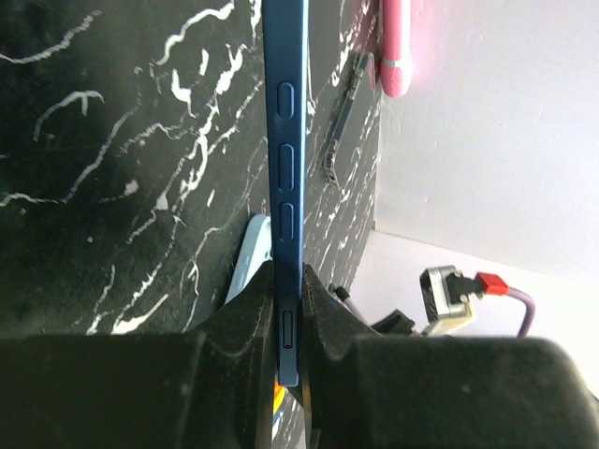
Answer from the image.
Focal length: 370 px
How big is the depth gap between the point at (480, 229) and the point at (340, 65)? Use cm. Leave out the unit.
44.0
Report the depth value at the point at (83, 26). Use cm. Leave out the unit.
11.2
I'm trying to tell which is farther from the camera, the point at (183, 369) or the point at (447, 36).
point at (447, 36)
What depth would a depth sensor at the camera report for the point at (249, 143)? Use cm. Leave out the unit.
22.7
